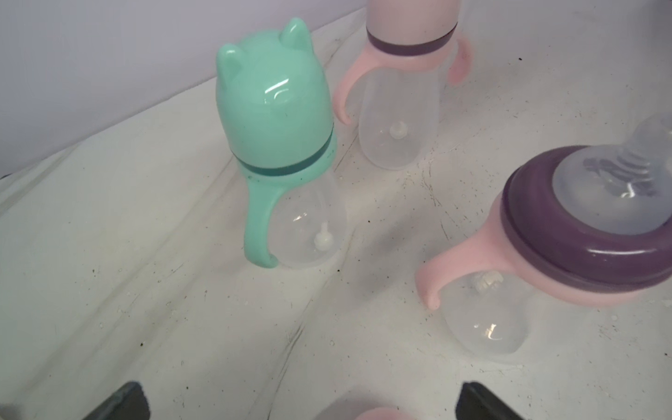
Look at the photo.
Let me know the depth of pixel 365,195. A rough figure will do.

34 cm, roughly.

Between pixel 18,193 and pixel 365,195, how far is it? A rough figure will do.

I get 44 cm.

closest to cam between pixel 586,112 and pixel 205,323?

Pixel 205,323.

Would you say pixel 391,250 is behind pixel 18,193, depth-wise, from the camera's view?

no

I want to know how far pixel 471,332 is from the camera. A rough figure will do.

About 26 cm from the camera.

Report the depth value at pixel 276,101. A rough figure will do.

The depth is 16 cm.

